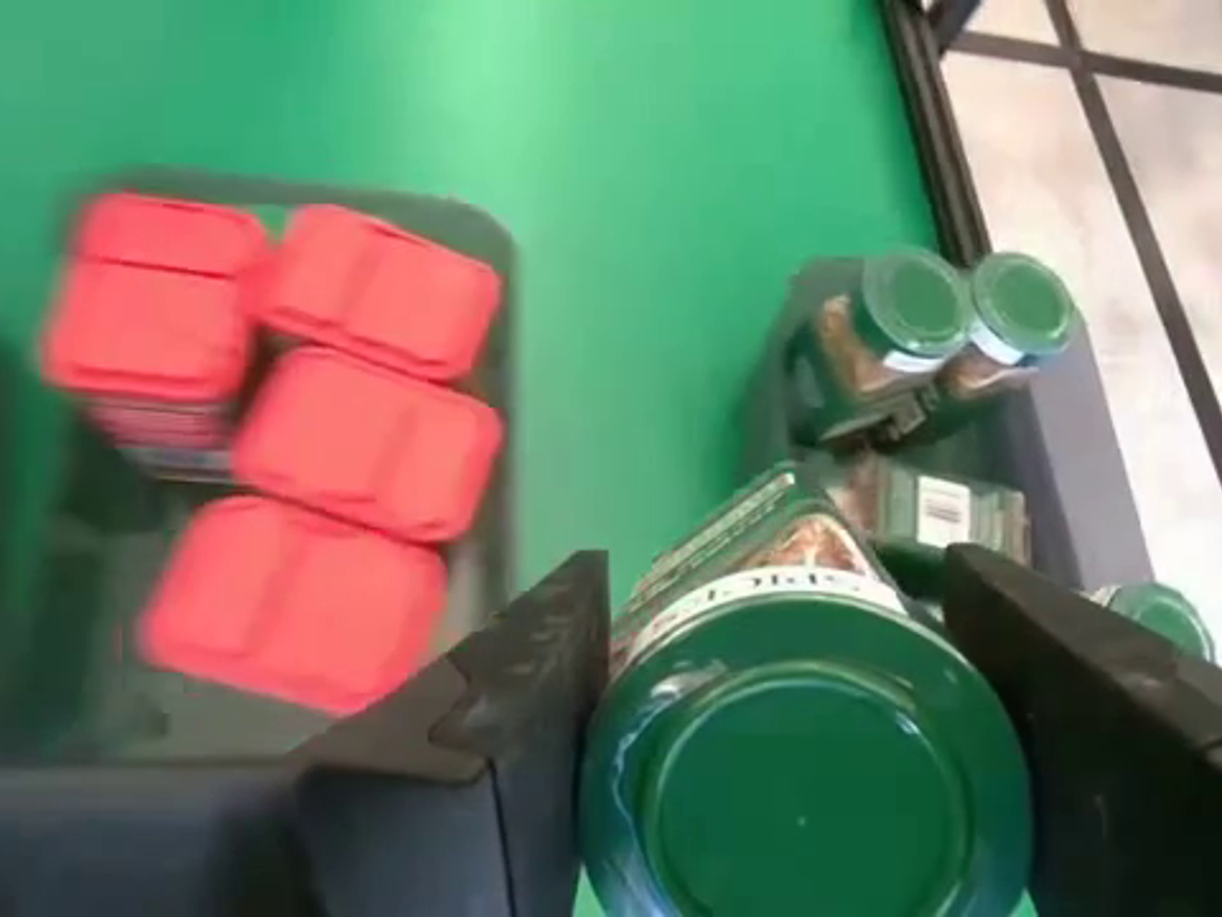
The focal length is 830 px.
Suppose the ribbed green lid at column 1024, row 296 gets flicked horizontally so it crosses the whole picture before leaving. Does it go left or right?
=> left
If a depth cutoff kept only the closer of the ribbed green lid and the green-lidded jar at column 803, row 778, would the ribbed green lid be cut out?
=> yes
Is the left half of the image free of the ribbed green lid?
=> yes
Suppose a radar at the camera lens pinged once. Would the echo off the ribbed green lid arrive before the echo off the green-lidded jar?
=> no
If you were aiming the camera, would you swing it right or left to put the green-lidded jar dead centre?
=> right
